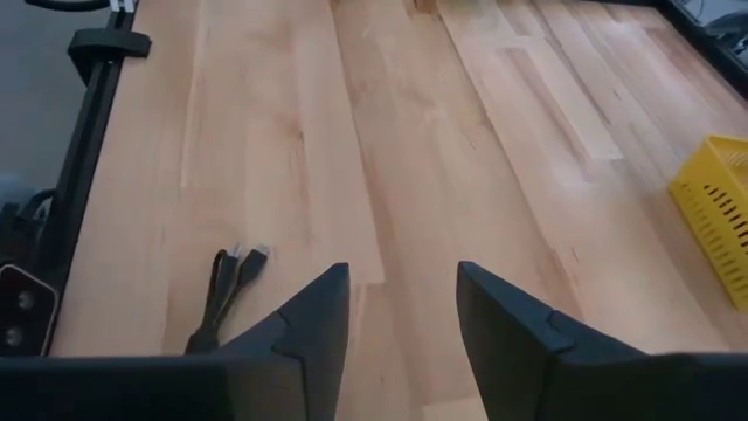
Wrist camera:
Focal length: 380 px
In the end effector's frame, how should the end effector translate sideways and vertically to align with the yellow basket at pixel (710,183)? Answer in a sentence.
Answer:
In the end effector's frame, pointing the fingers straight at the yellow basket at pixel (710,183) calls for a shift of 27.8 cm to the right and 3.3 cm down.
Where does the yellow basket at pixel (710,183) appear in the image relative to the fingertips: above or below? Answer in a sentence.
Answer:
In the image, the yellow basket at pixel (710,183) is above the fingertips.
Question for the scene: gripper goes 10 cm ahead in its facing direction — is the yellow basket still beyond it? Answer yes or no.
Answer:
yes
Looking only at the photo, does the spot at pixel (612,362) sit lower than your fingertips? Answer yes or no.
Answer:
Yes.
